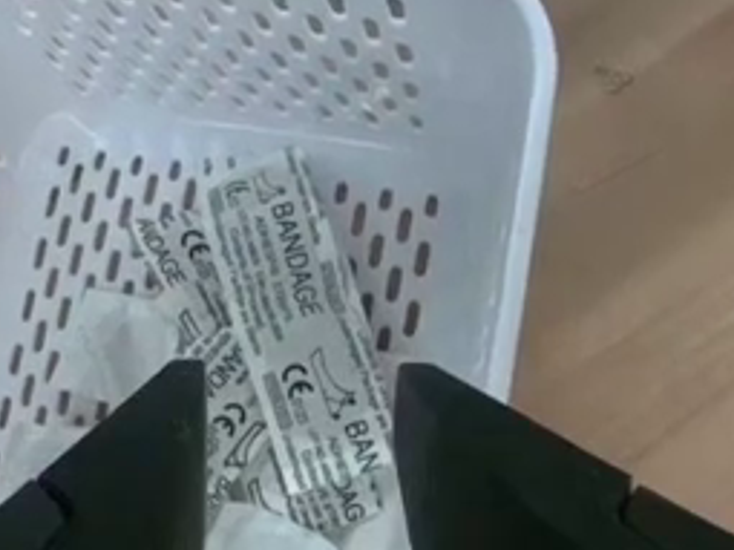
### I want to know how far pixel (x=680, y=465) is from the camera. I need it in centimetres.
The distance between the lens and pixel (x=680, y=465) is 21 centimetres.

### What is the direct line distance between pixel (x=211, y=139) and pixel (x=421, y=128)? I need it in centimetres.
Straight-line distance, pixel (x=211, y=139) to pixel (x=421, y=128): 6 centimetres.

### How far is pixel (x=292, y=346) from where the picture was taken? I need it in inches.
Relative to the camera, pixel (x=292, y=346) sits at a depth of 8 inches.

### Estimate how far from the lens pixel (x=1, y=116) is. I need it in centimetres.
The range from the camera to pixel (x=1, y=116) is 23 centimetres.

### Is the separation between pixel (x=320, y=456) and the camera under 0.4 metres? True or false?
True.

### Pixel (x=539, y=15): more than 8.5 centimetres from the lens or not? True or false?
True.

